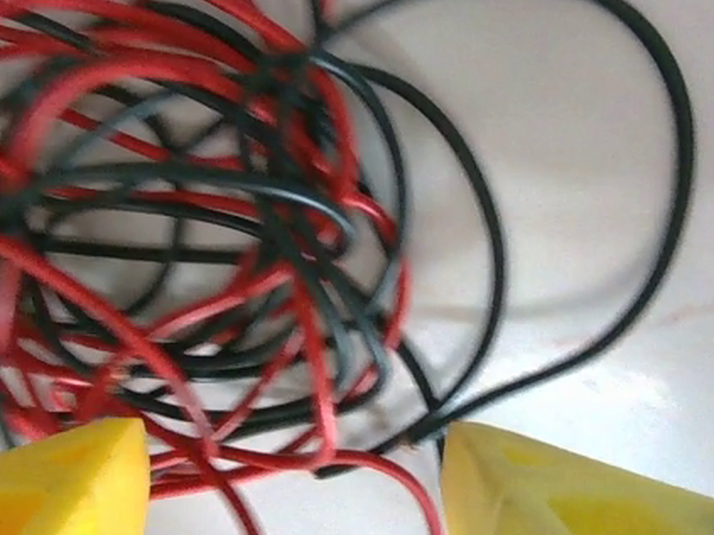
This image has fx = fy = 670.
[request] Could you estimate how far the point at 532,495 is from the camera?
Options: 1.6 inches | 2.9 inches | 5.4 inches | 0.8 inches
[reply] 2.9 inches
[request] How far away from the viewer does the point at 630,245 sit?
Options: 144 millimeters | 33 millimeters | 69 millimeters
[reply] 144 millimeters
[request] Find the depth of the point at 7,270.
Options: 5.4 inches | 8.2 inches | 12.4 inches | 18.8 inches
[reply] 5.4 inches
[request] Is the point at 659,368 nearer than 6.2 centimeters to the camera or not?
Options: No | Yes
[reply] No
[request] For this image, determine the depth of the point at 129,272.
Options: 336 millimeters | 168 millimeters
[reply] 168 millimeters
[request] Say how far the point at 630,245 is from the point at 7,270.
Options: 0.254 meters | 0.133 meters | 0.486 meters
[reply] 0.133 meters
